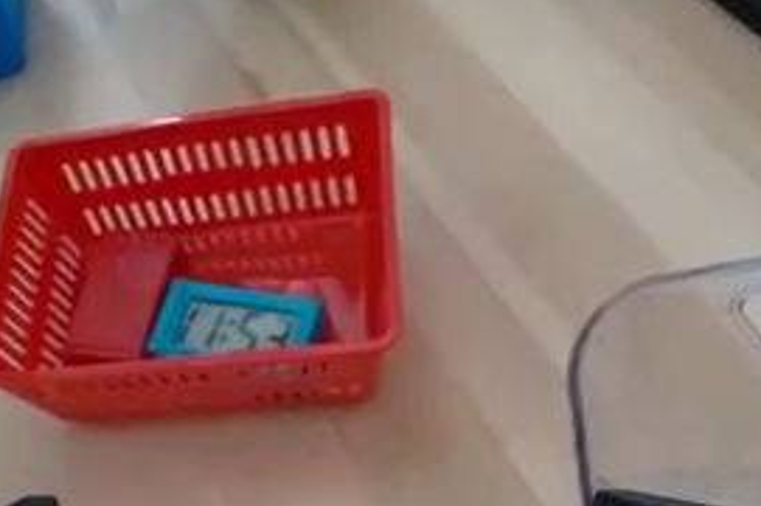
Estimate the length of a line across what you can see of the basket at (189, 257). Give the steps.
Actual span ~ 11.6 cm
Opposite edges: (167, 122), (190, 413)
Span in pixels = sqrt((190 - 167)**2 + (413 - 122)**2) = 292 px
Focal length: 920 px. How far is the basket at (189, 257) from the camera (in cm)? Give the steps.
Distance from the camera = focal length * actual span / span in pixels = 920 * 11.6 / 292 = 36.5 cm
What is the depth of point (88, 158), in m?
0.37
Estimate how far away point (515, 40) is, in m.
0.41
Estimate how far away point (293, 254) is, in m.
0.38
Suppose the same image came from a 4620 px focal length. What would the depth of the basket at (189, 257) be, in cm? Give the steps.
Distance from the camera = focal length * actual span / span in pixels = 4620 * 11.6 / 292 = 183.5 cm
